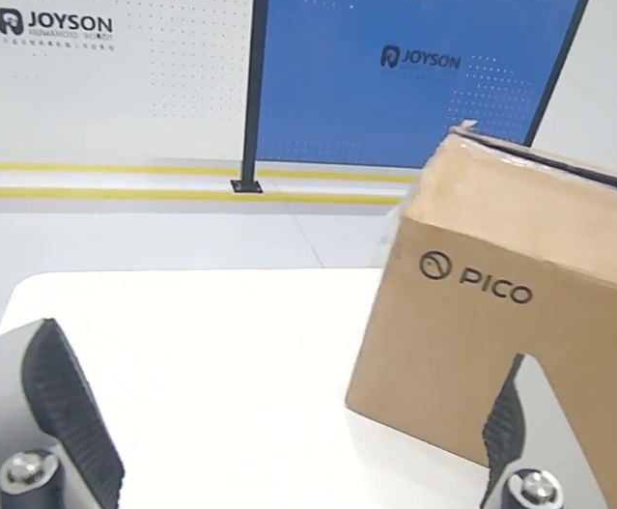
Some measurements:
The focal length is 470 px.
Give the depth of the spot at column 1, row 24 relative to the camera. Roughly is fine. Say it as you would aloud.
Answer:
Six feet.
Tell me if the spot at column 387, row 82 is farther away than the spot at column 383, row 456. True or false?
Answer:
True.
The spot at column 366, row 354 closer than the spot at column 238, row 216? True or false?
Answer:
True.
